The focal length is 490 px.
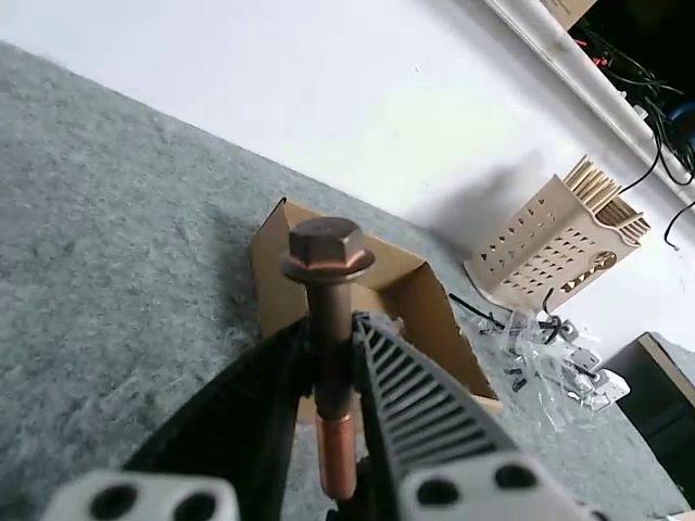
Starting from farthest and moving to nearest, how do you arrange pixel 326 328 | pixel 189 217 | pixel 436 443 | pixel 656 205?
pixel 656 205 → pixel 189 217 → pixel 326 328 → pixel 436 443

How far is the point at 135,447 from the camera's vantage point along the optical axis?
19.9 centimetres

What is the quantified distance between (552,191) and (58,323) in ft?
1.58

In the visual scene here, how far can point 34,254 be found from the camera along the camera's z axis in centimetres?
23.2

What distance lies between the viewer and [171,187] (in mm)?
342

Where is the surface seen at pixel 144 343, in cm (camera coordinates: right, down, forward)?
(-9.8, 4.0, 23.7)

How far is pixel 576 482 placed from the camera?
39.9cm

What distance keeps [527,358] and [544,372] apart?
4.8 cm

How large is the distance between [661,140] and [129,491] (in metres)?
0.68

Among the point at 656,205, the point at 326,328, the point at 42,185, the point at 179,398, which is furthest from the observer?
the point at 656,205

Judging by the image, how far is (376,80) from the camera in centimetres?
45.2

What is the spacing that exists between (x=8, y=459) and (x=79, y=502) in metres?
0.13

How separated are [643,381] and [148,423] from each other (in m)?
1.11

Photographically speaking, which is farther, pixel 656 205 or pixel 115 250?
pixel 656 205

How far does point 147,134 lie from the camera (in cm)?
37.0

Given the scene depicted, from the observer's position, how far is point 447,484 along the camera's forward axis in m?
0.07

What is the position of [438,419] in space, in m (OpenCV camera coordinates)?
(0.016, 0.029, 0.089)

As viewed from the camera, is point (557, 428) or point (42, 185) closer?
point (42, 185)

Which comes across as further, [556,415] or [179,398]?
[556,415]

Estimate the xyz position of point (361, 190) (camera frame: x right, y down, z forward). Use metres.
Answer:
(0.014, -0.078, 0.540)

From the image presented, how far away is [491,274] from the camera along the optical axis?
56.9 centimetres

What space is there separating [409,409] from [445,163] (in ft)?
1.59

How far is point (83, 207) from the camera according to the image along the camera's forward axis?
27.4 centimetres
